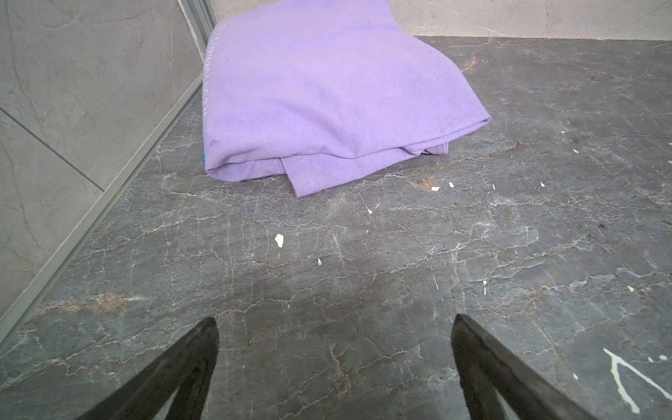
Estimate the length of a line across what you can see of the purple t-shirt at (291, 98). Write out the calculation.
Actual span: about 21.4 cm
Edges: (203, 125), (441, 53)
Apparent span = sqrt((441 - 203)^2 + (125 - 53)^2) = 249 px
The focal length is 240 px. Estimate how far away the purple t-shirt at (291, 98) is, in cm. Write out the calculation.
Distance = focal length * actual span / apparent span = 240 * 21.4 / 249 = 20.6 cm
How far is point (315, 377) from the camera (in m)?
0.126
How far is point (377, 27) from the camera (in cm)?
27.0
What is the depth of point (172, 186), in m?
0.206
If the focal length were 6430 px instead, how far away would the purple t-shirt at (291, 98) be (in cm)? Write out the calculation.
Distance = focal length * actual span / apparent span = 6430 * 21.4 / 249 = 552.6 cm
